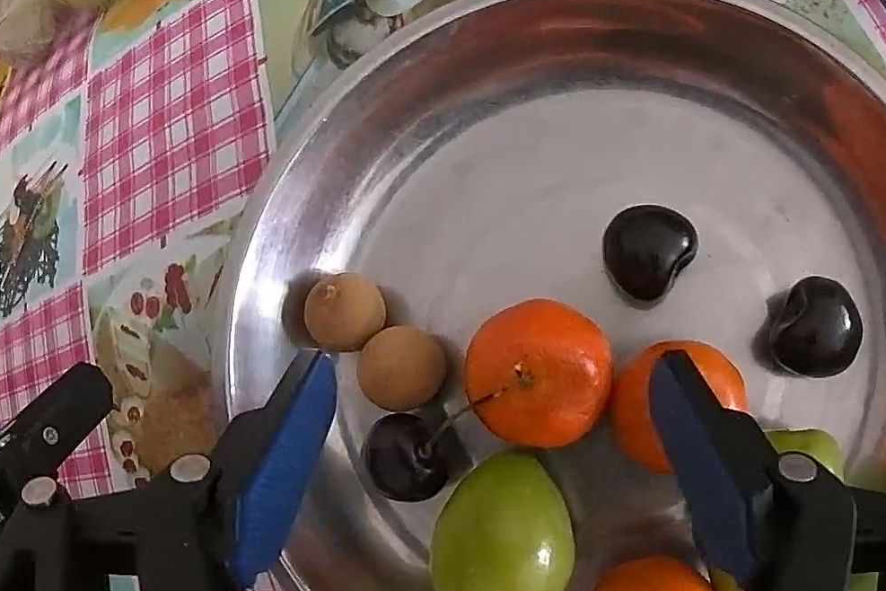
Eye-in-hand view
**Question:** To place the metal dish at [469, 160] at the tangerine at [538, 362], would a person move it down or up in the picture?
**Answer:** down

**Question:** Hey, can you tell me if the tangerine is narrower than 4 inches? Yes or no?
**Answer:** Yes.

